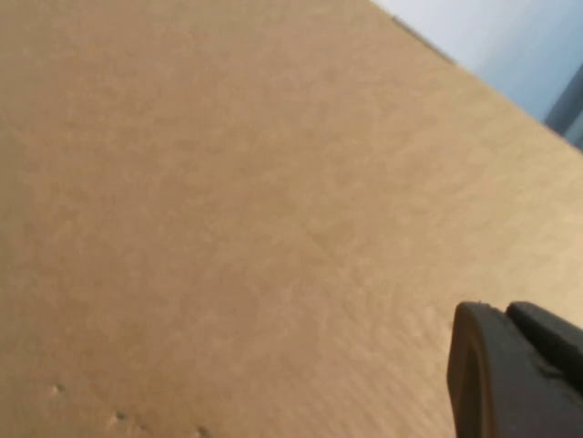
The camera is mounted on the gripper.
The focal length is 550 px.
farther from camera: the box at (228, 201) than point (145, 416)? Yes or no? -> Yes.
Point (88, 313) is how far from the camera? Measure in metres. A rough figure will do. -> 0.16 m.
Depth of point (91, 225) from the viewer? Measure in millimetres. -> 179 mm.
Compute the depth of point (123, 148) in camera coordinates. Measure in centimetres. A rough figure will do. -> 20 cm.
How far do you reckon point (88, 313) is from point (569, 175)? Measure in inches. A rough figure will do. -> 9 in.
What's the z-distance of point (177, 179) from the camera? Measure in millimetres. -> 201 mm.
